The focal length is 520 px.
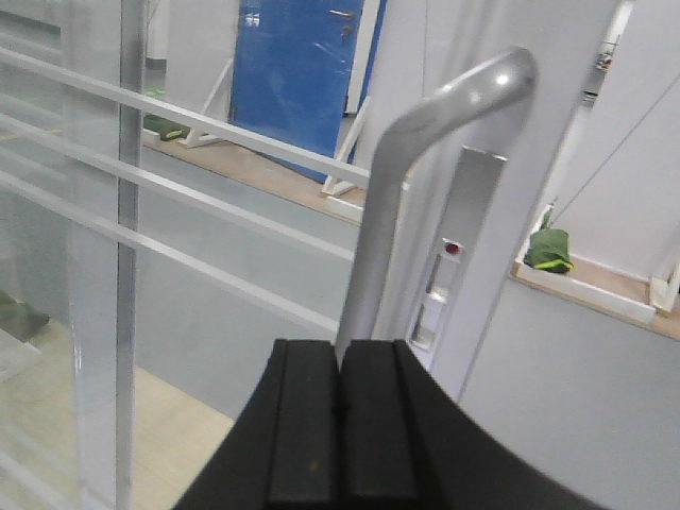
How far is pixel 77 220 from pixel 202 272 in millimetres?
176

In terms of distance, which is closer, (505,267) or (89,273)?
(505,267)

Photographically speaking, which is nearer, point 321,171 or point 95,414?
point 321,171

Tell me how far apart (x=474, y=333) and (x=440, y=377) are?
4.6 centimetres

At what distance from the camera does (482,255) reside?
0.34 metres

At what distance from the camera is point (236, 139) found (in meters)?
0.43

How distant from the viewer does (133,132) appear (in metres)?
0.49

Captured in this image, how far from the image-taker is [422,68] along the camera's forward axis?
0.34m

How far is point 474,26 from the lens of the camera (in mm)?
311

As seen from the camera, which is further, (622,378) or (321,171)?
(622,378)

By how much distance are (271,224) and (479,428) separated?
322 millimetres

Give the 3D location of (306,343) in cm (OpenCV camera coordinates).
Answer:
(-0.6, 2.3, 11.3)

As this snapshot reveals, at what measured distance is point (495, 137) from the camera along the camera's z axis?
328 millimetres

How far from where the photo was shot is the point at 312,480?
7.5 centimetres

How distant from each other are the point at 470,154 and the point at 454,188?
2.6 centimetres

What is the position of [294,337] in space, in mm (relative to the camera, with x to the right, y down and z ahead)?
(-33, 80, 423)

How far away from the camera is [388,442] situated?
0.09m

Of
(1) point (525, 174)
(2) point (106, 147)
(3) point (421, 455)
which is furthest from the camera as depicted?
(2) point (106, 147)

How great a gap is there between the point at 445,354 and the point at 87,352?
526 millimetres

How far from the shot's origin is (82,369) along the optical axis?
674mm

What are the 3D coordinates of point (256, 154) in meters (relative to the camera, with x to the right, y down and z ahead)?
(-0.064, -0.068, 0.424)

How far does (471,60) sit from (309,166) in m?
0.14

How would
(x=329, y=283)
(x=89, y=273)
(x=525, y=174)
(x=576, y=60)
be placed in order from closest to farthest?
1. (x=576, y=60)
2. (x=525, y=174)
3. (x=329, y=283)
4. (x=89, y=273)
